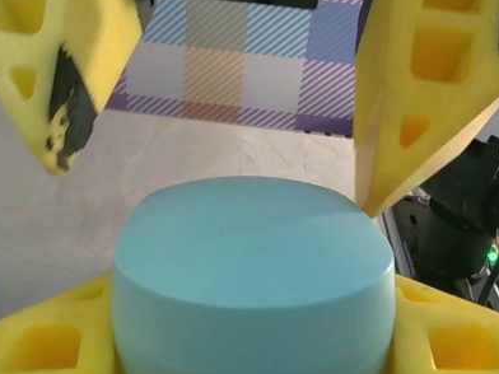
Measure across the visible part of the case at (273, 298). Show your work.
Actual span ≈ 3.7 cm
Edges: (113, 298), (393, 298)
Apparent span = 393 - 113 = 280 px
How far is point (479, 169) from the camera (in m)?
0.386
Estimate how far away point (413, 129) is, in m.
0.088
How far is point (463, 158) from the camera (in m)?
0.398
